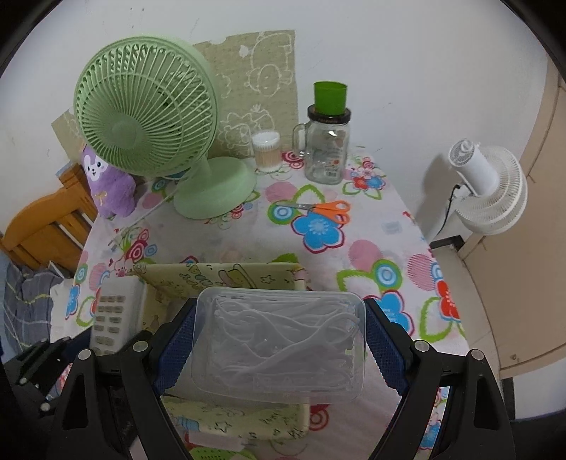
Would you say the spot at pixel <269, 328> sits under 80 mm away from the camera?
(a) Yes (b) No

b

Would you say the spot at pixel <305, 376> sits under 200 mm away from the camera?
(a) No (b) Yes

b

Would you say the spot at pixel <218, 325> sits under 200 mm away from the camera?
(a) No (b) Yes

b

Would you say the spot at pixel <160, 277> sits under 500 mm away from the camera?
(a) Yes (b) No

a

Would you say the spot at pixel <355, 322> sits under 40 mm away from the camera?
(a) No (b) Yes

a

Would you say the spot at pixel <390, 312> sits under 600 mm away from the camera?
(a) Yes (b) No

a

